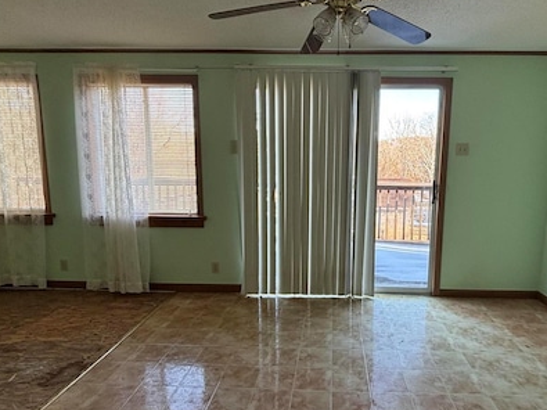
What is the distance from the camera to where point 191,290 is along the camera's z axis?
3.91m

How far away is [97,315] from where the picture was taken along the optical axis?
3462 millimetres

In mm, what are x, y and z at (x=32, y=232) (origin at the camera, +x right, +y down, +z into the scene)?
(-2353, 271, 4056)

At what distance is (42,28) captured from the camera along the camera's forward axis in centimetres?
315

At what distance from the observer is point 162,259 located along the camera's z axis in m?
3.94

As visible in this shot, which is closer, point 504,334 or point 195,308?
point 504,334

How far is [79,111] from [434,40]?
3287 millimetres

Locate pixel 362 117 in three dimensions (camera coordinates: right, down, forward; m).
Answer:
(0.84, -0.81, 3.30)

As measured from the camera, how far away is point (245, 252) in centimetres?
366

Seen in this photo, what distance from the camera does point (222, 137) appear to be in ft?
12.0

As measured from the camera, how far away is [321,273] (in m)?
3.57

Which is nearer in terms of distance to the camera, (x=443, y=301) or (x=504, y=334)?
(x=504, y=334)

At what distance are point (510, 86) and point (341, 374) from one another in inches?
116

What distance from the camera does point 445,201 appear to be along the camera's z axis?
11.0 ft

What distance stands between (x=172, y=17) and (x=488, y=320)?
3461 mm

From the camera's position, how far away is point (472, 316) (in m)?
3.03

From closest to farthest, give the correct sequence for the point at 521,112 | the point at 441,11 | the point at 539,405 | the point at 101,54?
the point at 539,405
the point at 441,11
the point at 521,112
the point at 101,54

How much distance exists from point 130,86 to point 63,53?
74 centimetres

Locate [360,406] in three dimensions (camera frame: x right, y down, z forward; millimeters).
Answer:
(500, 1129, 1994)

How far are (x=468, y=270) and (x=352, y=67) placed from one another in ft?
7.50

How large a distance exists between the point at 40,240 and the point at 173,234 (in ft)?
4.36

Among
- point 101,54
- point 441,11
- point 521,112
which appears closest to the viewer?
point 441,11

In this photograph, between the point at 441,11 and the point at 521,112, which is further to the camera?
the point at 521,112
